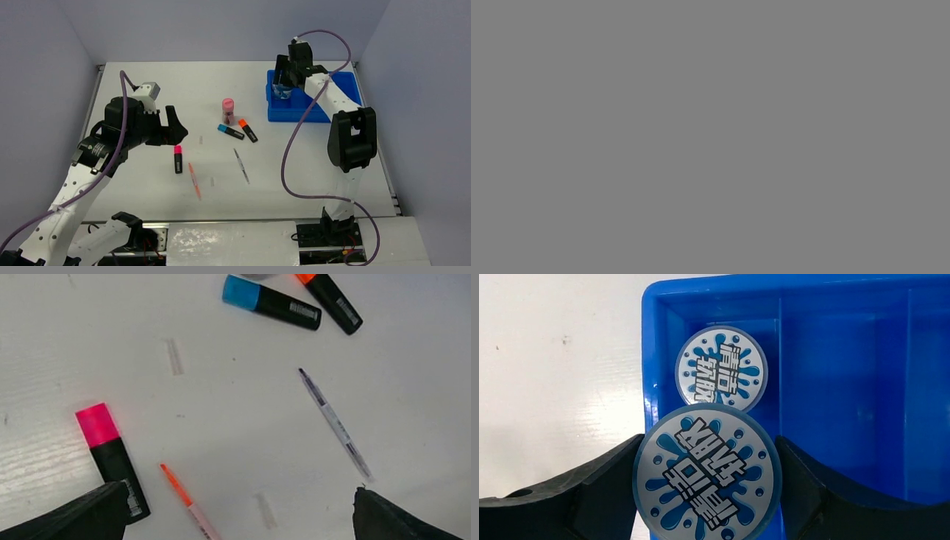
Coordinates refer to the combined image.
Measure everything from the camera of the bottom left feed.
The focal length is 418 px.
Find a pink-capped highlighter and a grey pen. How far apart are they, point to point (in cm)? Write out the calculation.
Pink-capped highlighter: pixel (111, 460), depth ≈ 35.0 cm
Grey pen: pixel (335, 424), depth ≈ 44.2 cm
Difference in the image plane ≈ 20.9 cm
Depth difference = 44.2 − 35.0 = 9.2 cm
Distance = √(difference in the image plane² + depth difference²) = √(20.9² + 9.2²) = 22.8 cm
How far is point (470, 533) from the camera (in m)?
0.50
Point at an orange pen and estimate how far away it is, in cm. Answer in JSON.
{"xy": [204, 524], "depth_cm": 38.7}
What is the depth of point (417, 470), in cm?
47.9
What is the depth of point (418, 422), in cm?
48.4
